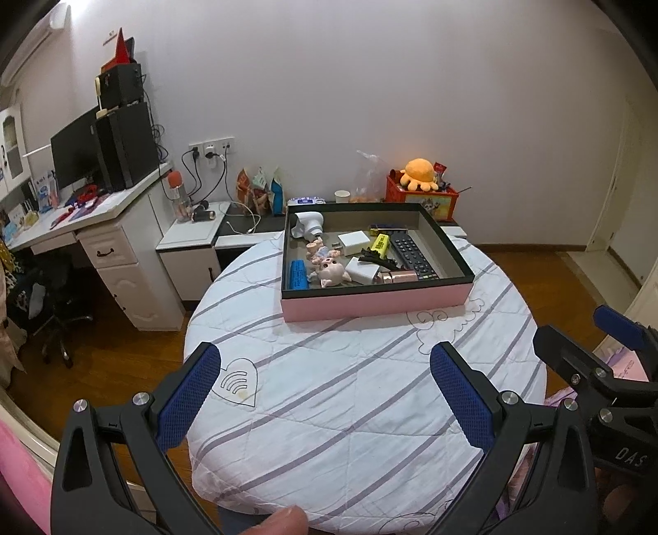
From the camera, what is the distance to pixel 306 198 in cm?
129.7

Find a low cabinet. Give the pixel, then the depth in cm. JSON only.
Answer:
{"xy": [193, 238], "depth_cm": 101.9}

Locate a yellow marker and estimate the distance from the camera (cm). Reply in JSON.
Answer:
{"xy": [381, 243], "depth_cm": 45.6}

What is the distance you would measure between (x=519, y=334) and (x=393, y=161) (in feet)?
3.658

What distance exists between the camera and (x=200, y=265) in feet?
3.505

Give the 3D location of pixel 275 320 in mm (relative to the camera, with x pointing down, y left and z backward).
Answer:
(68, 68, -346)

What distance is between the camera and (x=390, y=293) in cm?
32.9

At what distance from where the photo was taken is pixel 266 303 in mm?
371

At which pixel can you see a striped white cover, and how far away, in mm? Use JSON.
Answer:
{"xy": [350, 395], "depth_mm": 262}

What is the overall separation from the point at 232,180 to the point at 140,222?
0.531 meters

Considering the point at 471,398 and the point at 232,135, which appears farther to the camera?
the point at 232,135

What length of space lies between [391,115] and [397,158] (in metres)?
0.234

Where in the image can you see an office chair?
(54, 304)

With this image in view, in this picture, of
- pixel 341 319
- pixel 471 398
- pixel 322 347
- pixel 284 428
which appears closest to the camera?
pixel 471 398

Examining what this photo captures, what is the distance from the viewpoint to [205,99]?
2.992 feet

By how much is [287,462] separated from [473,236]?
1.791 metres

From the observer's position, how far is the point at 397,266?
42.7 centimetres

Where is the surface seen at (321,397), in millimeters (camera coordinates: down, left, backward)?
(142, 2, -261)

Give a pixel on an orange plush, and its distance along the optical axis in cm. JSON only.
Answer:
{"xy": [420, 183], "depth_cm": 107.9}

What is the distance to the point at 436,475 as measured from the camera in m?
0.178

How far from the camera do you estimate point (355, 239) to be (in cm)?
45.0

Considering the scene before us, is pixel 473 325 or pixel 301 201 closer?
pixel 473 325

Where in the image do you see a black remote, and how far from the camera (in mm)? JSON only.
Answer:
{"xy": [412, 255], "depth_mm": 425}
